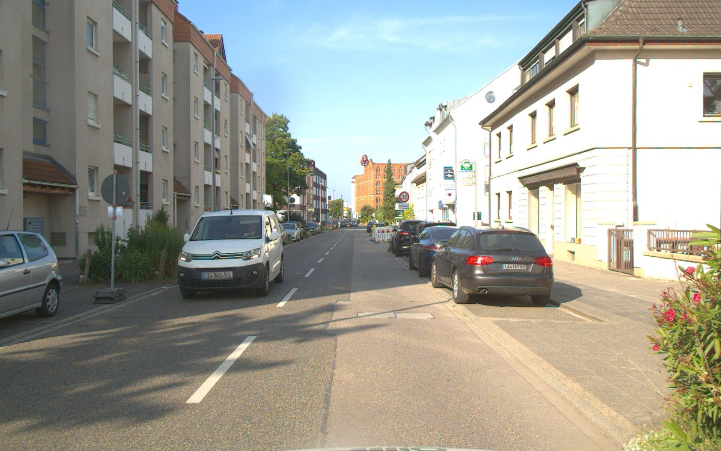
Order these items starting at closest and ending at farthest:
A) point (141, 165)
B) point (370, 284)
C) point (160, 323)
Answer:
point (160, 323)
point (370, 284)
point (141, 165)

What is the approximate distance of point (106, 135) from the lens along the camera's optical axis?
82.9 feet

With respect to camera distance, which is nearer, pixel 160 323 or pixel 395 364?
pixel 395 364

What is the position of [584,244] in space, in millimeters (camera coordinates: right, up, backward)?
(7422, -749, -20651)

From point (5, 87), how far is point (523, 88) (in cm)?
1954

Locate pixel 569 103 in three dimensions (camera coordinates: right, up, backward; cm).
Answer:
(751, 417, -2244)

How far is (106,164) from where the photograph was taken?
25.2 meters

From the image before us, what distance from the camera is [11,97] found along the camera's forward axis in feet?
60.1

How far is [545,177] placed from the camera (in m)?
24.9

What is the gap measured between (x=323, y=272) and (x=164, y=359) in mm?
11373

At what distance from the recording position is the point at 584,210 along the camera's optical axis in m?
20.7

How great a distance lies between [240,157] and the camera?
54802mm

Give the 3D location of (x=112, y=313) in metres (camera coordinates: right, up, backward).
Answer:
(-4.47, -1.54, -10.68)

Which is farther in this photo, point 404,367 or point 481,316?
point 481,316

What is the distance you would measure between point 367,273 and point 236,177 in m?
38.3

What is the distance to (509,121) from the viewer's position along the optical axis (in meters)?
31.1

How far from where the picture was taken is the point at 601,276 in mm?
15755

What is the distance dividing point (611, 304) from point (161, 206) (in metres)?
26.8

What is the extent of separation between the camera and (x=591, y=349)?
714 centimetres

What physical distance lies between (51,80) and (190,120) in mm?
15893

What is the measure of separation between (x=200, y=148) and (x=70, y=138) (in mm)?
18351

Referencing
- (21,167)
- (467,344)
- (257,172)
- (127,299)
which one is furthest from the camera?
(257,172)

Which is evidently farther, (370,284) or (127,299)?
(370,284)
